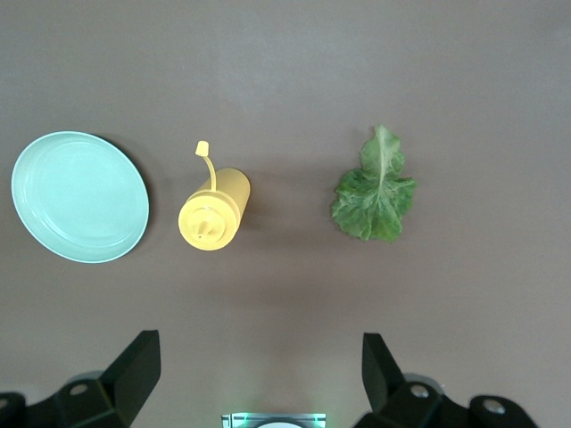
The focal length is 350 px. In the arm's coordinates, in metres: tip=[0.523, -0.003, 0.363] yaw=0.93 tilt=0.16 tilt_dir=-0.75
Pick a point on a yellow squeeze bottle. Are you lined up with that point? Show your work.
Yellow squeeze bottle: at (211, 214)
Spot straight below the gripper: (282, 189)
Error right in the picture ≈ -0.068 m
Error up in the picture ≈ 0.008 m (as if seen from straight overhead; perspective puts the point's pixel below the landing spot)
Picture right, in the arm's axes = (cos(yaw), sin(yaw)) = (cos(0.93), sin(0.93)) = (0.598, 0.802)
Picture up, in the arm's axes = (-sin(yaw), cos(yaw)) = (-0.802, 0.598)
Move = error right × picture right + error up × picture up = -0.068 × (0.598, 0.802) + 0.008 × (-0.802, 0.598) = (-0.047, -0.050) m
Target = tip + move = (0.523, -0.003) + (-0.047, -0.050) = (0.476, -0.053) m
Distance to move = √((-0.047)² + (-0.050)²) = 0.069 m
Lined up (within 0.02 m)? 0.069 ≥ 0.02, so no
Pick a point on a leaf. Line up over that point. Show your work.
Leaf: at (371, 204)
Spot straight below the gripper: (282, 189)
Error right in the picture ≈ 0.131 m
Error up in the picture ≈ -0.021 m
Picture right, in the arm's axes = (cos(yaw), sin(yaw)) = (cos(0.93), sin(0.93)) = (0.598, 0.802)
Picture up, in the arm's axes = (-sin(yaw), cos(yaw)) = (-0.802, 0.598)
Move = error right × picture right + error up × picture up = 0.131 × (0.598, 0.802) + (-0.021) × (-0.802, 0.598) = (0.095, 0.093) m
Target = tip + move = (0.523, -0.003) + (0.095, 0.093) = (0.618, 0.090) m
Distance to move = √(0.095² + 0.093²) = 0.133 m
Lined up before moving (within 0.02 m)? 0.133 ≥ 0.02, so no
